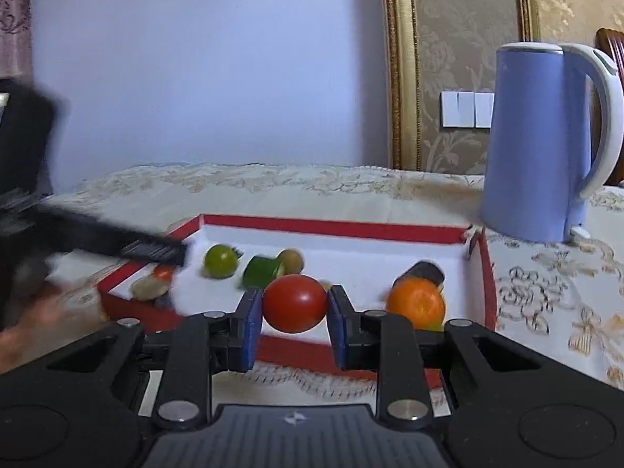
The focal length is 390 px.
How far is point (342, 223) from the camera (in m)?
0.412
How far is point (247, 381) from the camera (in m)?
0.244
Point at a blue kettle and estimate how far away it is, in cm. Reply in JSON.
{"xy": [540, 180], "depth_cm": 38.0}
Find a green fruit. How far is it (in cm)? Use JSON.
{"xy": [221, 258], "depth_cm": 36.8}
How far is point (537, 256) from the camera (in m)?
0.364
